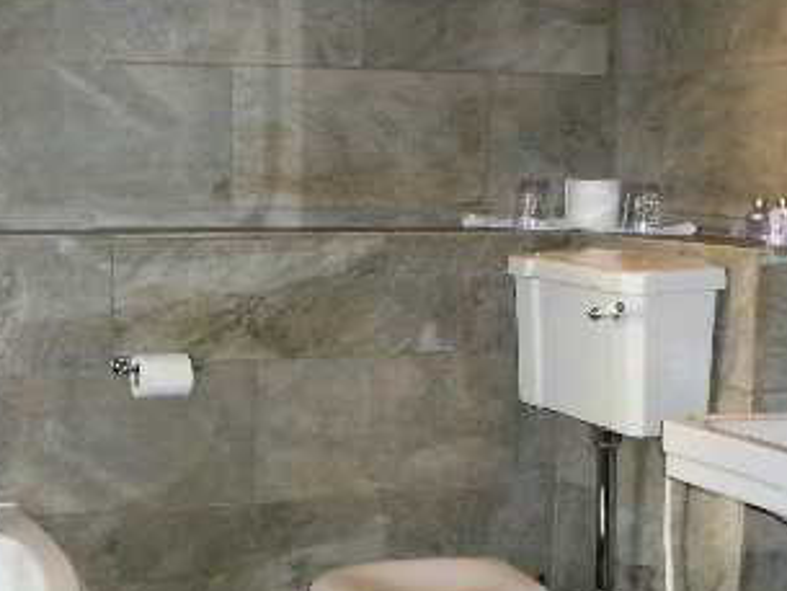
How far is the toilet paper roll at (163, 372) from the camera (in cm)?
283.7
